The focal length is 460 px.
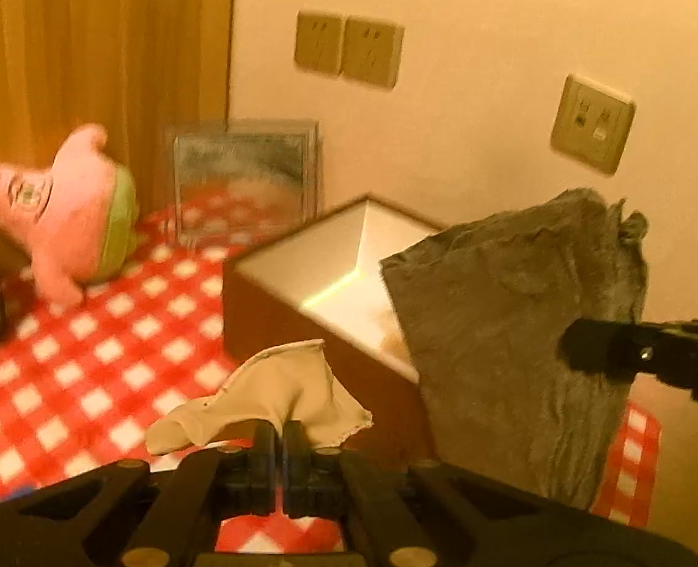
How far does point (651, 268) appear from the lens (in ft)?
1.467

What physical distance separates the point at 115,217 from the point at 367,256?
329mm

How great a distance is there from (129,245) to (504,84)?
1.672 ft

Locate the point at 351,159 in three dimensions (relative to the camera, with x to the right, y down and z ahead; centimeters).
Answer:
(0.7, -17.9, 64.5)

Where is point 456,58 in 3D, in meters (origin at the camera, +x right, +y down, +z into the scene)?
(0.138, -0.271, 0.494)

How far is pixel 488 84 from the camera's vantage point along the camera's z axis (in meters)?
0.487

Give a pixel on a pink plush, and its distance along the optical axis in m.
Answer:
[68, 211], 0.442 m

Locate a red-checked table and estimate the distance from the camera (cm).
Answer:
(97,357), 42.6 cm

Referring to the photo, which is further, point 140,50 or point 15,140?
point 140,50

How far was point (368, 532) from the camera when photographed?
0.067 m

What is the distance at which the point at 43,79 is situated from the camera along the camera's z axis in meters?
0.433

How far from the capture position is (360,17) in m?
0.535

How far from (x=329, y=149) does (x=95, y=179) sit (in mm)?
337

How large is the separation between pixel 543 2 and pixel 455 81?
155mm

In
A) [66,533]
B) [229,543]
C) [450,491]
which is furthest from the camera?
[229,543]

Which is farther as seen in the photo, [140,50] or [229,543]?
[140,50]

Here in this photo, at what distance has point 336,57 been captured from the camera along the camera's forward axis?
0.578m

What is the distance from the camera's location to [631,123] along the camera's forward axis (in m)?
0.403

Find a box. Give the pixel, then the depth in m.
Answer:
(270,303), 0.379 m

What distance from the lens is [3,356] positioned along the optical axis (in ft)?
1.293
